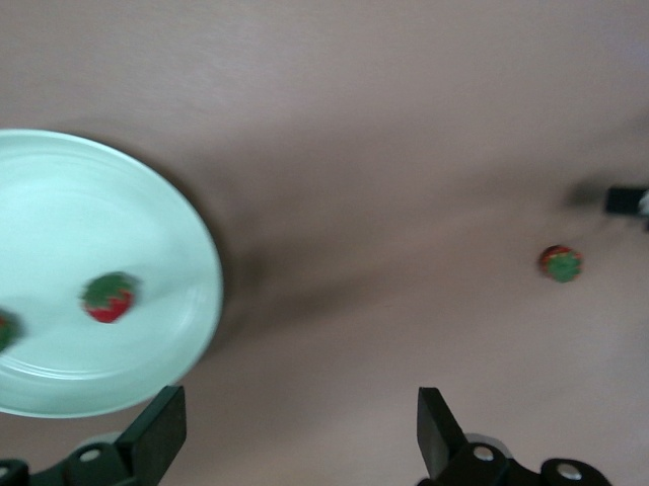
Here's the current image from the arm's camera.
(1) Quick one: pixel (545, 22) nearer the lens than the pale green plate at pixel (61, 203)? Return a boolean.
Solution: False
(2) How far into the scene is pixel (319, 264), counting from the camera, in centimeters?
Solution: Estimated at 31.3 centimeters.
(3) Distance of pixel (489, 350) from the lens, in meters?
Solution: Somewhere near 0.380 meters.
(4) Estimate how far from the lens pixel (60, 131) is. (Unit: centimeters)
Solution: The depth is 24.7 centimeters.
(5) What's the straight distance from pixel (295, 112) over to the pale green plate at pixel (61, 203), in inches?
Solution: Just about 6.5 inches.
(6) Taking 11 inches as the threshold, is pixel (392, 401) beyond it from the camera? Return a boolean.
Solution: True
